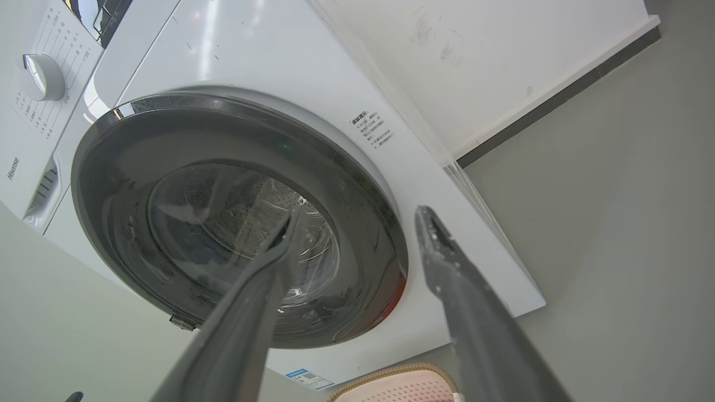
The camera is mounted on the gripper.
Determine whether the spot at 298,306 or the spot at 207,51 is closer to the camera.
spot at 207,51
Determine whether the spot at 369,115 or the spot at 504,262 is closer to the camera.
spot at 369,115
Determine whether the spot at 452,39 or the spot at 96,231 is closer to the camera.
spot at 96,231
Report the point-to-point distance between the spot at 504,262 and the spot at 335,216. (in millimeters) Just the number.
293
